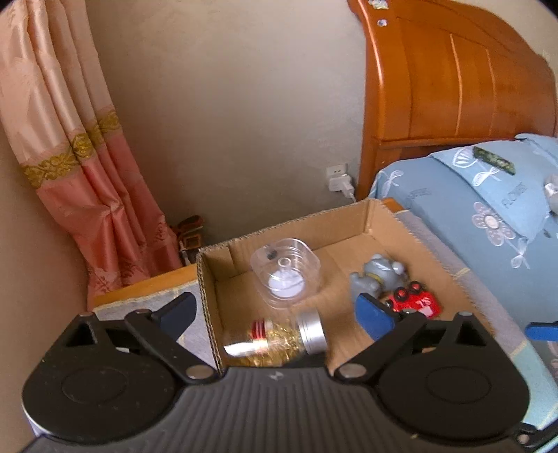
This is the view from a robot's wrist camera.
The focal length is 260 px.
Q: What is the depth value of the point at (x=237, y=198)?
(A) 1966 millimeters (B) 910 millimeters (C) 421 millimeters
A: (B) 910 millimeters
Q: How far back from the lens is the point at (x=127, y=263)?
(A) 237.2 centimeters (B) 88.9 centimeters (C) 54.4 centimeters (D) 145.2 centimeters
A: (C) 54.4 centimeters
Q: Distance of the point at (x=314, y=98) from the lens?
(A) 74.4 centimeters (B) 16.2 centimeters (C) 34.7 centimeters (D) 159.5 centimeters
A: (A) 74.4 centimeters
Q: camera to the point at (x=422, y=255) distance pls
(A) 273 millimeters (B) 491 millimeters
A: (A) 273 millimeters
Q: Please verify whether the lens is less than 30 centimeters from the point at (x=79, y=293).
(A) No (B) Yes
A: (A) No
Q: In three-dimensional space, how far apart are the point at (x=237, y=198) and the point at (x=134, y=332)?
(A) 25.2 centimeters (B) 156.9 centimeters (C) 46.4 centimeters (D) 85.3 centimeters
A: (D) 85.3 centimeters
